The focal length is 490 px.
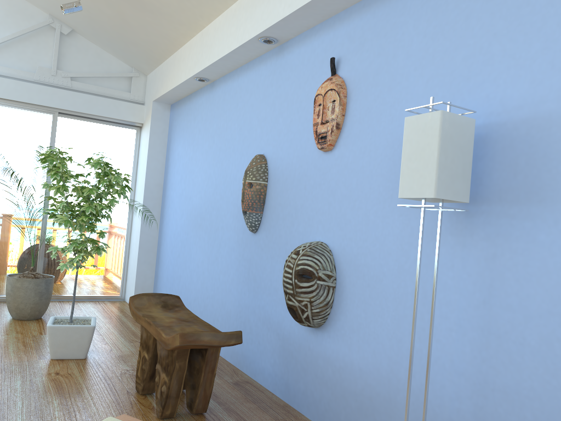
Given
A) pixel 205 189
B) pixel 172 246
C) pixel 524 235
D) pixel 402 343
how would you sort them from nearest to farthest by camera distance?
pixel 524 235
pixel 402 343
pixel 205 189
pixel 172 246

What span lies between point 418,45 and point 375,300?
115 centimetres

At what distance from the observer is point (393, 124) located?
87.3 inches

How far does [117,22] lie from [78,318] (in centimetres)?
274

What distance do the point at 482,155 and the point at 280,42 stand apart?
5.98 feet

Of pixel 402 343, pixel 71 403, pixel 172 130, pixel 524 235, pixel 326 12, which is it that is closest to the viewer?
pixel 524 235

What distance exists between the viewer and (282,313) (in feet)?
9.53

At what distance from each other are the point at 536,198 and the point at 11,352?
10.7 feet

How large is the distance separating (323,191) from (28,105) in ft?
12.2

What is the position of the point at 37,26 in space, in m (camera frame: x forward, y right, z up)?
(4.93, -2.47, 1.87)

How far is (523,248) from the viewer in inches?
63.7

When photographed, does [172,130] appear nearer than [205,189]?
No

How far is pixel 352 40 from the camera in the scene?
2.54m

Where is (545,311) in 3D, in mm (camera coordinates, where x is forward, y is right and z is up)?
(1537, 838, -318)

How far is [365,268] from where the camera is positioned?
230cm

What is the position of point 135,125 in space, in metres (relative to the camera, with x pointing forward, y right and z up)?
(5.50, -1.65, 0.96)

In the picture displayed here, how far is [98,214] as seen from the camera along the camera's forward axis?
133 inches

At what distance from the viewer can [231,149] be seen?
3774mm

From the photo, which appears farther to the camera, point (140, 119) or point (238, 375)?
point (140, 119)

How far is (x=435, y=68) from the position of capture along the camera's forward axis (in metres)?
2.03

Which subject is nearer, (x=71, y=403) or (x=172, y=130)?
(x=71, y=403)

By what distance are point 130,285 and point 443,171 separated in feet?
14.4

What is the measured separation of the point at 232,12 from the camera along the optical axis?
349 cm
